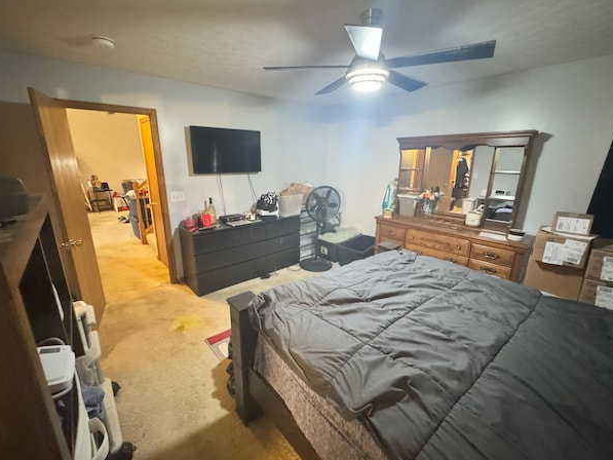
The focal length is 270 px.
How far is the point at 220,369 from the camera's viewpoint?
1.92 metres

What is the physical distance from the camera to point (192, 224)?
2.89 m

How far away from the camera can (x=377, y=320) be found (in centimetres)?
126

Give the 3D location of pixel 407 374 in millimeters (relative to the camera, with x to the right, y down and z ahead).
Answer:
(347, 501, 939)

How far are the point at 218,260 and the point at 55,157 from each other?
1.60 meters

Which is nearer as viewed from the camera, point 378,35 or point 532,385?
point 532,385

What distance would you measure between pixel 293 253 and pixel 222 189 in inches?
49.2

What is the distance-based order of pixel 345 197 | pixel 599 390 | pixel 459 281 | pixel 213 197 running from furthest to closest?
1. pixel 345 197
2. pixel 213 197
3. pixel 459 281
4. pixel 599 390

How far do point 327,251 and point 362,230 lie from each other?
2.25 feet

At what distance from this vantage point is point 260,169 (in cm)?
348

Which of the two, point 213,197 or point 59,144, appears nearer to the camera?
point 59,144

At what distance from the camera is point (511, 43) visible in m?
1.86

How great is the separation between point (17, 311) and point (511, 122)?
3411 mm

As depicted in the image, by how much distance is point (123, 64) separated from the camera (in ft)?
7.16

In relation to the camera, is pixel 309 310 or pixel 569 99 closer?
pixel 309 310

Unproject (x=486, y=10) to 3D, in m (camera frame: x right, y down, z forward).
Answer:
(0.95, -1.17, 1.44)

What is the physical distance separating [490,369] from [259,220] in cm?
265

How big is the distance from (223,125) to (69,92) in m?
1.37

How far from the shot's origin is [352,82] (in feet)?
5.62

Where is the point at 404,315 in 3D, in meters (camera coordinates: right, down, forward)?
(0.47, 0.42, 1.32)

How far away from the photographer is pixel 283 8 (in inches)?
55.3

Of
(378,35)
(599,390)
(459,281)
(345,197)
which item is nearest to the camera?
(599,390)

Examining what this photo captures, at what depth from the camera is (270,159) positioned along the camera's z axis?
3612 mm
